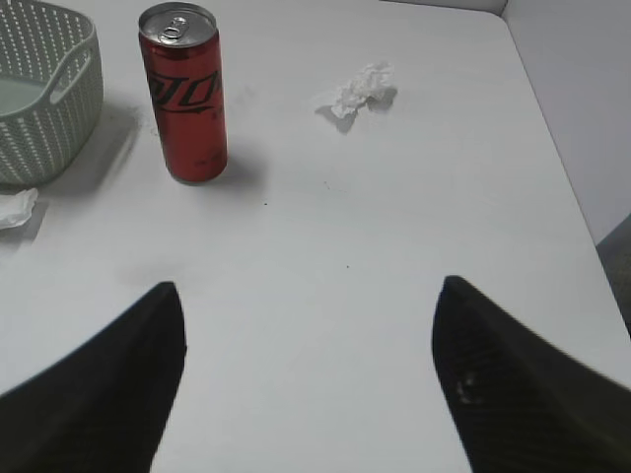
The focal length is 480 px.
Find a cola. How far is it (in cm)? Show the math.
Position in the image: (186, 97)
Edges: (151, 96), (222, 89)
Apparent size = √((222 - 151)² + (96 - 89)²) = 71 px
True size ≈ 5.4 cm
Distance from the camera = focal length × true size / apparent size = 480 × 5.4 / 71 = 36.5 cm
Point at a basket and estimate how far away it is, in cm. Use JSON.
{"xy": [44, 108], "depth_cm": 36.9}
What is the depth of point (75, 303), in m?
0.36
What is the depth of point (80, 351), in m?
0.09
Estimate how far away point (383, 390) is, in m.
0.34
